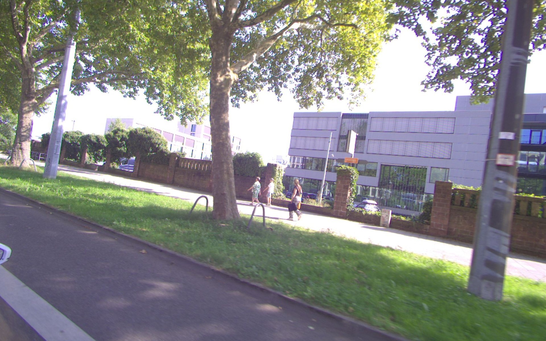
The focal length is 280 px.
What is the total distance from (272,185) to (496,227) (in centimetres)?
1223

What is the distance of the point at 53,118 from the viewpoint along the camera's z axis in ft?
45.2

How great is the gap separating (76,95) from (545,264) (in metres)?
33.2

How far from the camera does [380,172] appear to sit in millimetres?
47618

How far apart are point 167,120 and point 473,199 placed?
20.9m

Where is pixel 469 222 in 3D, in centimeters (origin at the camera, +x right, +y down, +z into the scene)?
(866, 187, 1242)

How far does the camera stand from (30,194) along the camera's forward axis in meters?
7.88

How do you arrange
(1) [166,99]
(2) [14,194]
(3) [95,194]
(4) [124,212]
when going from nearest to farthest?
(4) [124,212] < (2) [14,194] < (3) [95,194] < (1) [166,99]

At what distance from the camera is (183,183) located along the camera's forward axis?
21.9 metres

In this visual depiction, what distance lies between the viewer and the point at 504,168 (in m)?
4.88

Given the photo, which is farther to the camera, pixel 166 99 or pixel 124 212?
pixel 166 99

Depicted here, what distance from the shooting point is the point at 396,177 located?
45872mm

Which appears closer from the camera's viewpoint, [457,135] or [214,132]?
[214,132]

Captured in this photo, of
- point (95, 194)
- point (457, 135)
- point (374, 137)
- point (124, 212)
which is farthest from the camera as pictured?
point (374, 137)

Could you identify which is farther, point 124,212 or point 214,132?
point 214,132

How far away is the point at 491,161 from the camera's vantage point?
198 inches

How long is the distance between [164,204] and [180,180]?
12.4m

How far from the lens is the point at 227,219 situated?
7758 mm

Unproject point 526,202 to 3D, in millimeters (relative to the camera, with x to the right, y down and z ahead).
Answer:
(10476, 975, 11640)

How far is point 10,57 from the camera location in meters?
16.9

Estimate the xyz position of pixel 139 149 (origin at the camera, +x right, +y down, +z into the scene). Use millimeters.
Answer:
(-12008, -2503, 24977)

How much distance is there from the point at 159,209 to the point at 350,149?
10.8 meters

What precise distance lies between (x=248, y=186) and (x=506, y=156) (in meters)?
15.0
